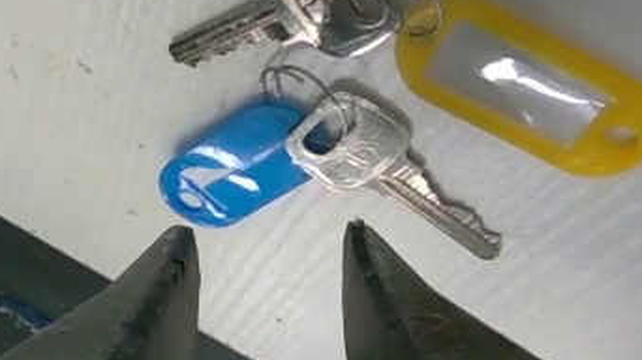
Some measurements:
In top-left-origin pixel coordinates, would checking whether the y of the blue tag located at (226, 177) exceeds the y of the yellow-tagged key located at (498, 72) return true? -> yes
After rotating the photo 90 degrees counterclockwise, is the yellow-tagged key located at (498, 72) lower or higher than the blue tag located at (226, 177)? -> higher
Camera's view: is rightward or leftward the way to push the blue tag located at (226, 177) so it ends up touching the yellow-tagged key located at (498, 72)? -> rightward
